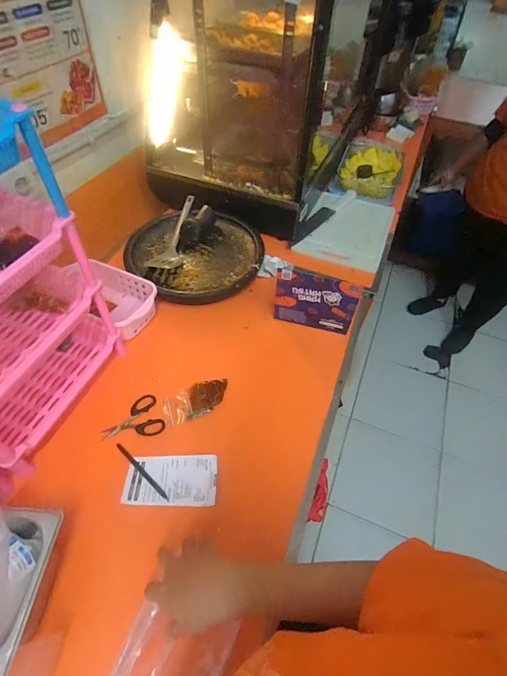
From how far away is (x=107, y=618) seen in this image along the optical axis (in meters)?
0.522

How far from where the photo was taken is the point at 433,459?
1649 mm

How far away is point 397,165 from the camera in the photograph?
130.6 cm

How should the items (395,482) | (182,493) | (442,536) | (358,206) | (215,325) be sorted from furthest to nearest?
1. (395,482)
2. (442,536)
3. (358,206)
4. (215,325)
5. (182,493)

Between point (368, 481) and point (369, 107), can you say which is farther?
point (368, 481)

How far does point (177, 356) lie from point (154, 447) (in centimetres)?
24.3

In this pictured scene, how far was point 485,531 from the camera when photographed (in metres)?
1.528

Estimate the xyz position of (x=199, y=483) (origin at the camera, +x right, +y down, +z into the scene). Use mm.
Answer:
(-91, 245, 602)

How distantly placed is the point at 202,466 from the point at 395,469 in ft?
4.977

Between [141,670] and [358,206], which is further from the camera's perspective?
[358,206]

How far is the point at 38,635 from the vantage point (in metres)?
0.479

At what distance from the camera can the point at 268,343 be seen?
82.9cm

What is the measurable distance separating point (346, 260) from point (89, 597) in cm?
92.1

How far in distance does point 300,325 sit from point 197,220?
0.437 metres

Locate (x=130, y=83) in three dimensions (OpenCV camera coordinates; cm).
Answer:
(-32.7, -67.6, 95.1)

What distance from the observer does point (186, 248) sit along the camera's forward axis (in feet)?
3.271

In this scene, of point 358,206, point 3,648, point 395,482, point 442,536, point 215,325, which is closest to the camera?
point 3,648

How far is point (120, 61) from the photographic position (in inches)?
36.79

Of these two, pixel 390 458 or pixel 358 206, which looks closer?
pixel 358 206

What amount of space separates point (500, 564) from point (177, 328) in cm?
173.7

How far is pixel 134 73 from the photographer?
93.7 cm

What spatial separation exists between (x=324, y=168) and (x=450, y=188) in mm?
913

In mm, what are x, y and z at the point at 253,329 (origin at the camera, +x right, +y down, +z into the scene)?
(-1, -20, 863)
